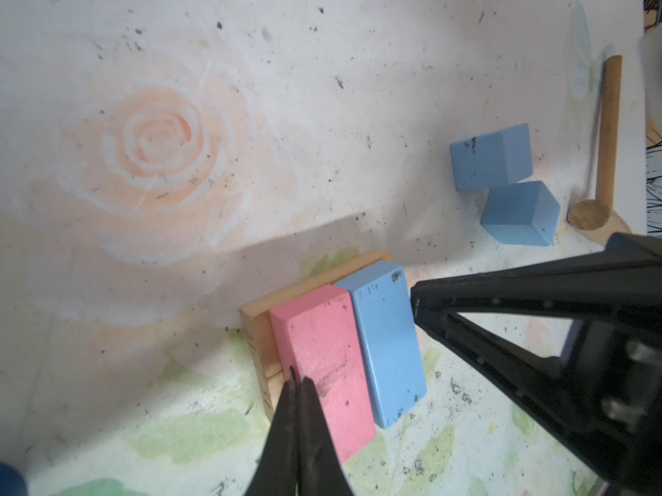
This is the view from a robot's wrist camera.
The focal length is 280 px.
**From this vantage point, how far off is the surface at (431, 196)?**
Depth: 17.7 centimetres.

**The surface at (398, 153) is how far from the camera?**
16.0 centimetres from the camera.

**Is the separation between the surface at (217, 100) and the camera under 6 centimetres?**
no

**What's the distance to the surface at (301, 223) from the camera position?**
12.8 centimetres or so.

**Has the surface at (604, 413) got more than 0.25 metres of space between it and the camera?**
no

